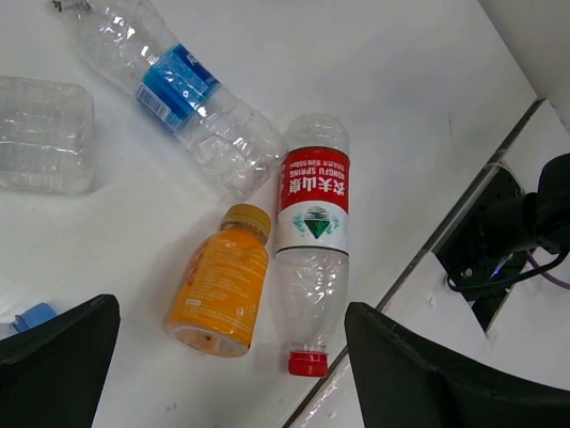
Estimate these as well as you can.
how far left-right is the orange bottle relative to the hand
Report lengths in cm.
1.6 centimetres to the left.

Give the along-axis distance from the fingertip plane to the orange bottle. Report lengths in cm.
7.3 centimetres.

